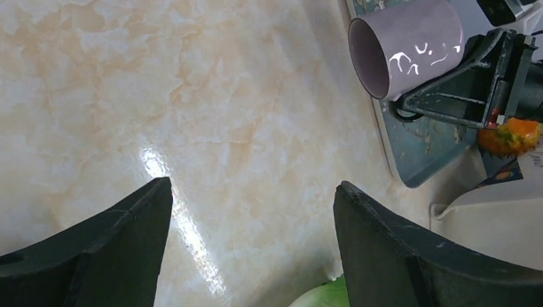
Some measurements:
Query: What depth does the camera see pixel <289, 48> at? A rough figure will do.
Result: 479 mm
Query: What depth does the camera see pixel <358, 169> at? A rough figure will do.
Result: 552 mm
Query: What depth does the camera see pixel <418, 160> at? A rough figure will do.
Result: 645 mm
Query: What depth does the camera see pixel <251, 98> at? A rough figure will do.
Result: 435 mm
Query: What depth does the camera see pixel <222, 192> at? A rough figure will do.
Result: 402 mm
